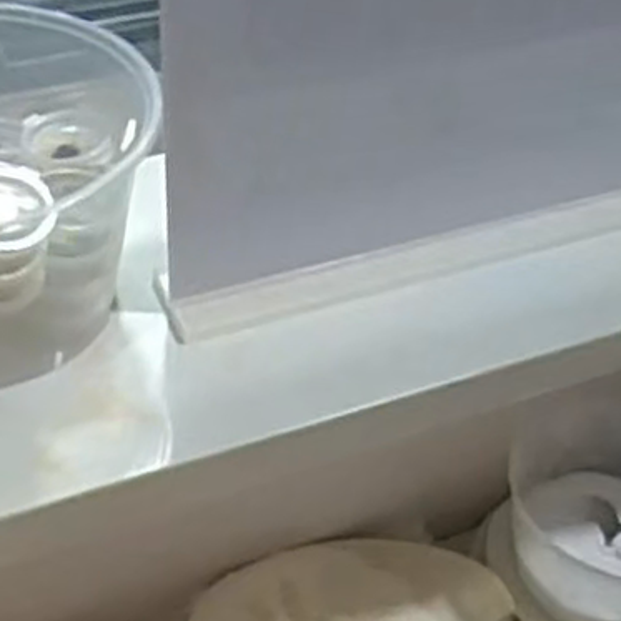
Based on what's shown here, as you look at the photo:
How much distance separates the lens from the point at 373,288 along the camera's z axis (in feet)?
1.791

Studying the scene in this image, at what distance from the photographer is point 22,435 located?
477 mm

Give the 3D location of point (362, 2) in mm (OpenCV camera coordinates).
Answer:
(22, -129, 475)

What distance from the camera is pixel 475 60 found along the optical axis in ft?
1.733

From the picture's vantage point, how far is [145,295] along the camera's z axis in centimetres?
53.9

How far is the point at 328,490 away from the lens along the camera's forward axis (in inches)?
27.29

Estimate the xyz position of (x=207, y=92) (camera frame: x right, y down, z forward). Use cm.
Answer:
(-4.2, -8.9, 46.5)

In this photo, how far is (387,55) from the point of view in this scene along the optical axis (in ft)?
1.643

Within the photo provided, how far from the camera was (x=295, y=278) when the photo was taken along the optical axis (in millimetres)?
544

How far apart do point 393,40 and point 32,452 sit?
232 millimetres

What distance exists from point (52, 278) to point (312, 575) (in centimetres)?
30.6

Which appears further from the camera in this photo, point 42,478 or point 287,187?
point 287,187

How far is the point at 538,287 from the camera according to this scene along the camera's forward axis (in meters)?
0.561

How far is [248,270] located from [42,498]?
144mm

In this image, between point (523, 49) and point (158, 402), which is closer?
point (158, 402)

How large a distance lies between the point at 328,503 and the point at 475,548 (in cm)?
12.8

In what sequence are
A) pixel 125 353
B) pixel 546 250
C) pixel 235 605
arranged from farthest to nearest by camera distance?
pixel 235 605 > pixel 546 250 > pixel 125 353

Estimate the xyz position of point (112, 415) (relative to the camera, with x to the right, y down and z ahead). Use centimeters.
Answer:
(-8.3, 4.4, 47.9)

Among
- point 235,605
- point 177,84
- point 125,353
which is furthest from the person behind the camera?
point 235,605

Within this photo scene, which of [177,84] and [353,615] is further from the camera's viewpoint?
[353,615]

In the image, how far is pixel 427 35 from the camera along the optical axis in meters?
0.505

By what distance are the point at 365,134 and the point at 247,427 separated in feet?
0.482

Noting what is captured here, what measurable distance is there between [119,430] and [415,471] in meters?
0.270
